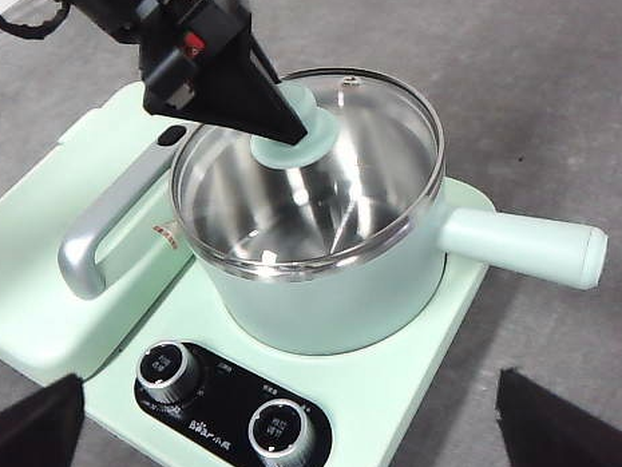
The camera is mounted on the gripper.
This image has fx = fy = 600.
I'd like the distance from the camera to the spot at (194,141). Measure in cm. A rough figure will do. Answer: 37cm
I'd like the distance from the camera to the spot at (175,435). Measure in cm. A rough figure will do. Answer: 34cm
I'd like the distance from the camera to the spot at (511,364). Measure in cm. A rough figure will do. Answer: 39cm
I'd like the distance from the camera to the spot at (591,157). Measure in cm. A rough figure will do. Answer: 48cm
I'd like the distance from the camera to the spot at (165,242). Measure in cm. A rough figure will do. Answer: 41cm
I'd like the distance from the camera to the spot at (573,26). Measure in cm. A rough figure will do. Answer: 59cm
